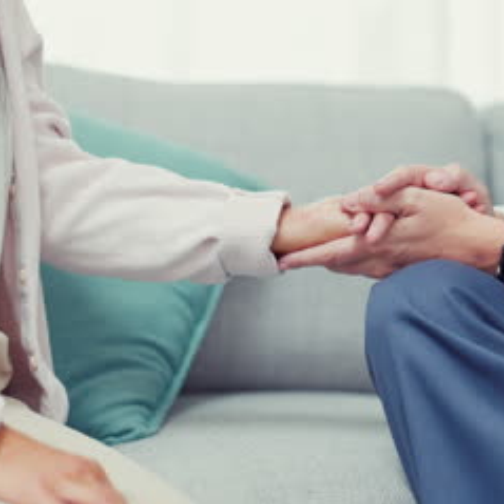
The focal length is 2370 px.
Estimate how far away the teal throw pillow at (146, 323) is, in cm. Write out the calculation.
Opposite edges: (173, 144), (69, 425)
Real span ≈ 33.6 cm
Apparent span = √((173 - 69)² + (425 - 144)²) = 300 px
Depth = focal length × real span / apparent span = 2370 × 33.6 / 300 = 265.4 cm
